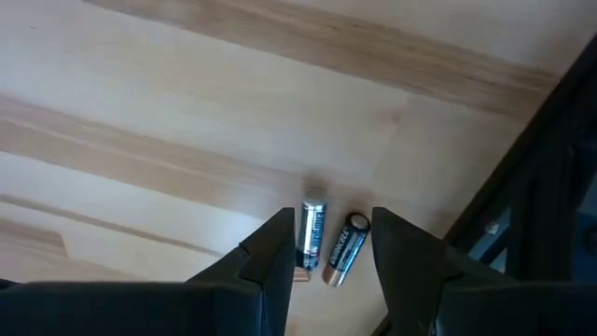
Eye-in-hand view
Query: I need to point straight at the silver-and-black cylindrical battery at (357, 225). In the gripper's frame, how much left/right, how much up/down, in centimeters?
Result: Right: 1.8cm, down: 2.6cm.
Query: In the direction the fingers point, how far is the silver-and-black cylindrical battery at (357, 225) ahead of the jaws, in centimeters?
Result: 4.2cm.
